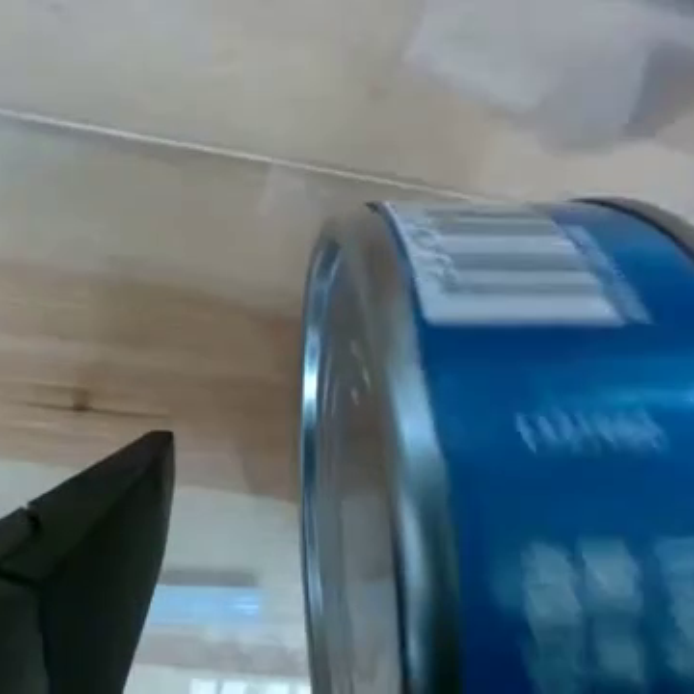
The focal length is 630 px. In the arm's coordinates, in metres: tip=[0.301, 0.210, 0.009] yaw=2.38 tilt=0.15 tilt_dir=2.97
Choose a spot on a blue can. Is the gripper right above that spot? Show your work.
Blue can: pixel (583, 463)
Going straight down, the gripper lands at: (328, 446)
Offset right in the image ≈ 0.008 m
Offset up in the image ≈ 0.025 m (measured parallel to the ground, though from here the point appears below the landing spot)
Image right, in the arm's axes = (cos(yaw), sin(yaw)) = (cos(2.38), sin(2.38)) = (-0.724, 0.690)
Image up, in the arm's axes = (-sin(yaw), cos(yaw)) = (-0.690, -0.724)
Move = offset right × image right + offset up × image up = 0.008 × (-0.724, 0.690) + 0.025 × (-0.690, -0.724) = (-0.023, -0.013) m
Target = tip + move = (0.301, 0.210) + (-0.023, -0.013) = (0.278, 0.197) m
Distance to move = √((-0.023)² + (-0.013)²) = 0.026 m
Lined up (within 0.02 m)? 0.026 ≥ 0.02, so no
